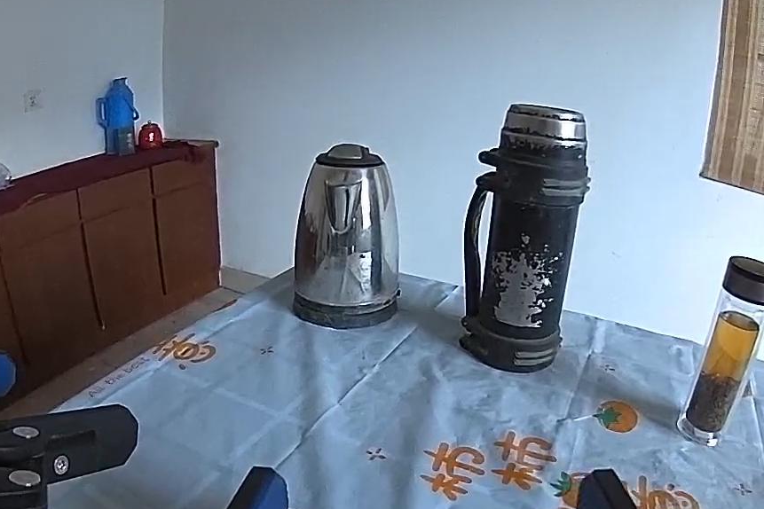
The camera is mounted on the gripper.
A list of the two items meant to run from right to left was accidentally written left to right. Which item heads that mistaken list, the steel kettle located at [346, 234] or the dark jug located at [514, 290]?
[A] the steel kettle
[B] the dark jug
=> [A] the steel kettle
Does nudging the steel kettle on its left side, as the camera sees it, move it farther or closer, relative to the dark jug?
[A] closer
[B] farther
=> [A] closer
